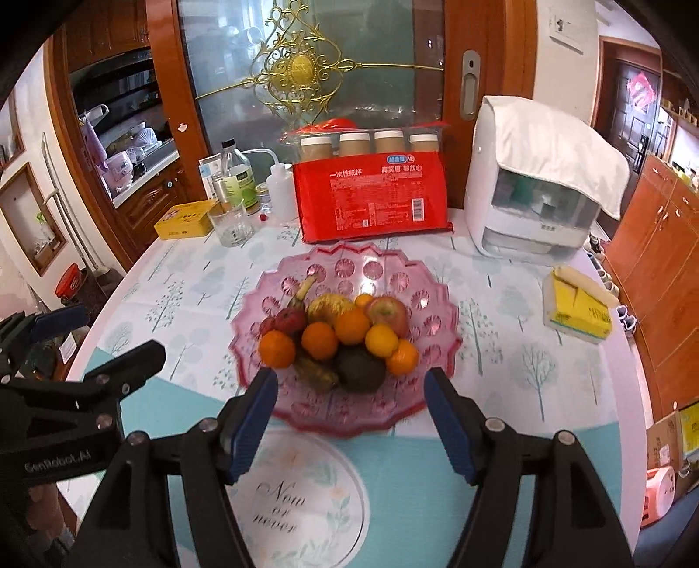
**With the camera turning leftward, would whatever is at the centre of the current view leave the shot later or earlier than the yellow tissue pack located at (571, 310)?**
later

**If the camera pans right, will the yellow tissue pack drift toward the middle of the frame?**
yes

